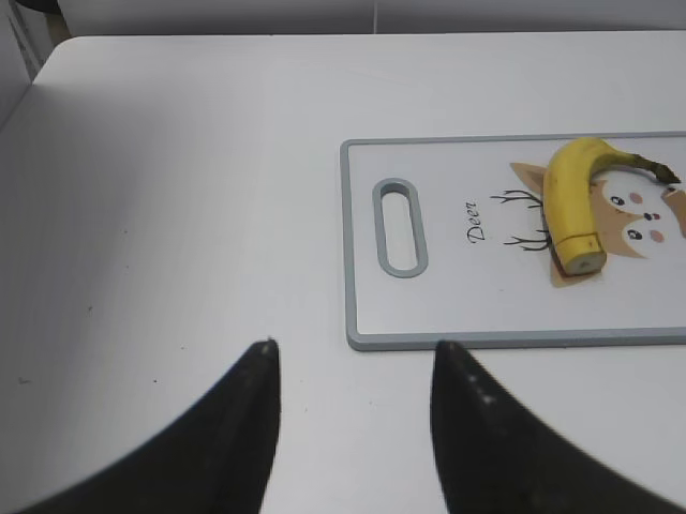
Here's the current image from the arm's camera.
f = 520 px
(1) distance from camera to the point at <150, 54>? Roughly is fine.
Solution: 63 cm
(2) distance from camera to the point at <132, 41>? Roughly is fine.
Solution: 64 cm
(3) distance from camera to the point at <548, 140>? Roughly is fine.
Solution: 52 cm
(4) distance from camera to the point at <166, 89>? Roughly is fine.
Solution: 58 cm
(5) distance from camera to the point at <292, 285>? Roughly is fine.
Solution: 41 cm
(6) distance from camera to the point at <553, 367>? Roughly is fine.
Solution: 37 cm
